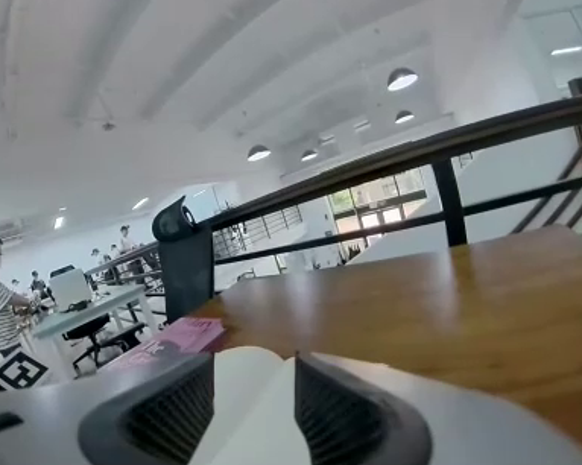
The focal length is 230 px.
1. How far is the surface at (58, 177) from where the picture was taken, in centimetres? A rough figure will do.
327 centimetres
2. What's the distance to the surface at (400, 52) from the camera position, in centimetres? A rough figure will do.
404 centimetres
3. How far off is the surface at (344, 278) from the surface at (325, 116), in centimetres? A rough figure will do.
593 centimetres
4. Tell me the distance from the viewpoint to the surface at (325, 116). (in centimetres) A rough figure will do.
559 centimetres
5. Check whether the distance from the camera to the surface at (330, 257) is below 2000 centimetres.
yes
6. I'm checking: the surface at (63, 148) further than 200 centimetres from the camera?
yes
